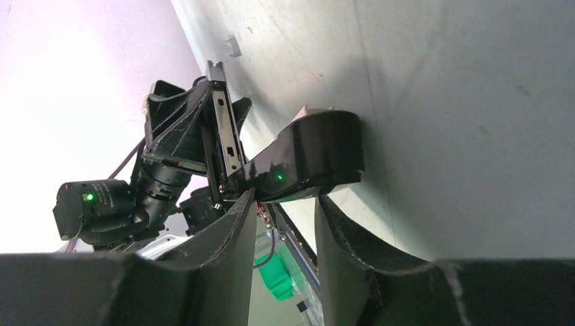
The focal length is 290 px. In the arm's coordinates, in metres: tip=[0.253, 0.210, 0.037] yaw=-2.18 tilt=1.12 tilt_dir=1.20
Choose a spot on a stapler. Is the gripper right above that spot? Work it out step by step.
Stapler: pixel (319, 152)
Spot straight below the gripper: (337, 172)
Offset right in the image ≈ 0.008 m (measured in the arm's xy plane; from this camera angle, the point appears left of the landing spot)
Offset up in the image ≈ 0.053 m
Image right, in the arm's axes = (cos(yaw), sin(yaw)) = (cos(-2.18), sin(-2.18)) = (-0.572, -0.820)
Image up, in the arm's axes = (-sin(yaw), cos(yaw)) = (0.820, -0.572)
Move = offset right × image right + offset up × image up = 0.008 × (-0.572, -0.820) + 0.053 × (0.820, -0.572) = (0.039, -0.037) m
Target = tip + move = (0.253, 0.210) + (0.039, -0.037) = (0.292, 0.173) m
Distance to move = √(0.039² + (-0.037)²) = 0.054 m
Lined up (within 0.02 m)? 0.054 ≥ 0.02, so no
